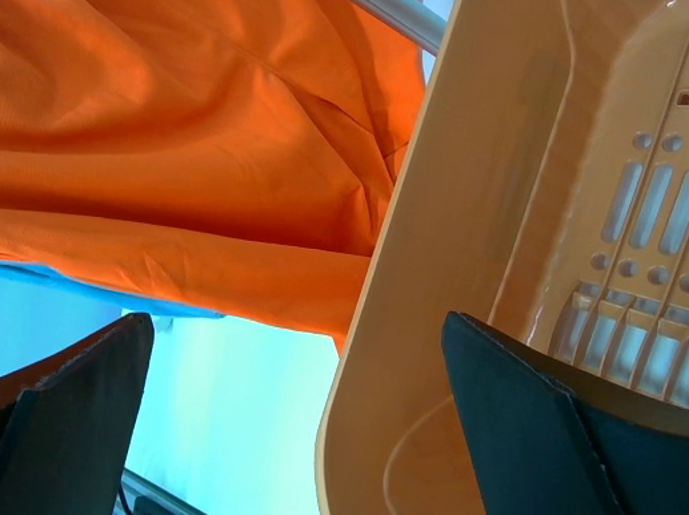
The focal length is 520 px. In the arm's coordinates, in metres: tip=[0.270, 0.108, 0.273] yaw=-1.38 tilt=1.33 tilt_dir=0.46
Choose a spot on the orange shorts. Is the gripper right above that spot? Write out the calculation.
Orange shorts: pixel (140, 112)
Where the gripper would land: (613, 377)
Offset right in the image: about -0.155 m
Offset up in the image: about 0.157 m
Image right, in the arm's axes = (cos(yaw), sin(yaw)) = (cos(-1.38), sin(-1.38)) = (0.190, -0.982)
Image up, in the arm's axes = (-sin(yaw), cos(yaw)) = (0.982, 0.190)
Move = offset right * image right + offset up * image up = -0.155 * (0.190, -0.982) + 0.157 * (0.982, 0.190) = (0.125, 0.182) m
Goal = tip + move = (0.270, 0.108) + (0.125, 0.182) = (0.395, 0.290) m
Length of the move = sqrt(0.125^2 + 0.182^2) = 0.221 m
Lined up (within 0.02 m)? 0.221 >= 0.02, so no
